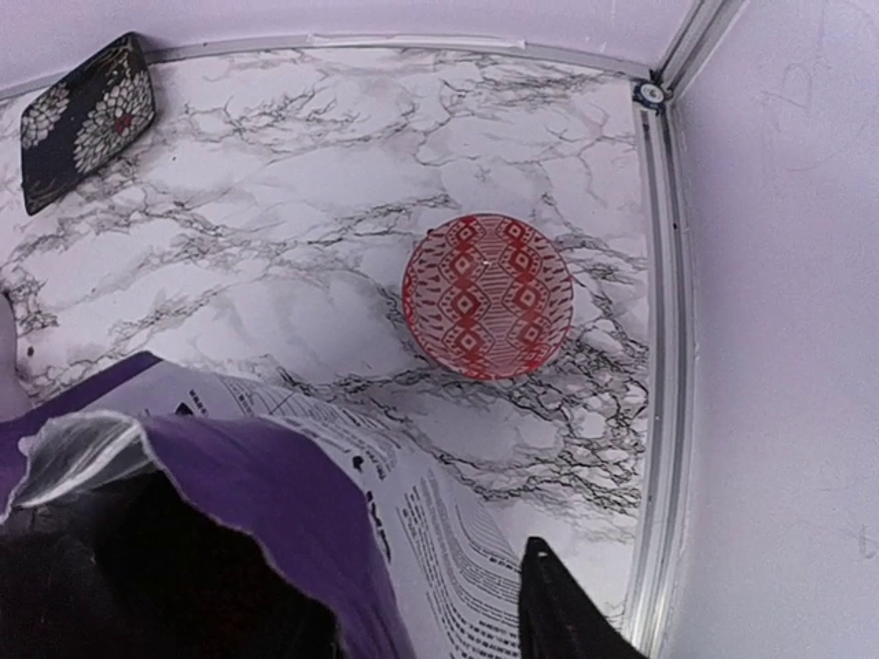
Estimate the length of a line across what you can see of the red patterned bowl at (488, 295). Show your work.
Physical size ≈ 11.8 cm
Opposite edges: (403, 296), (573, 296)
Apparent size = 573 - 403 = 170 px
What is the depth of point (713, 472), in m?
0.35
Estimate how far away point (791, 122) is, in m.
0.26
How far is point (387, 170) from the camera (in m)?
0.40
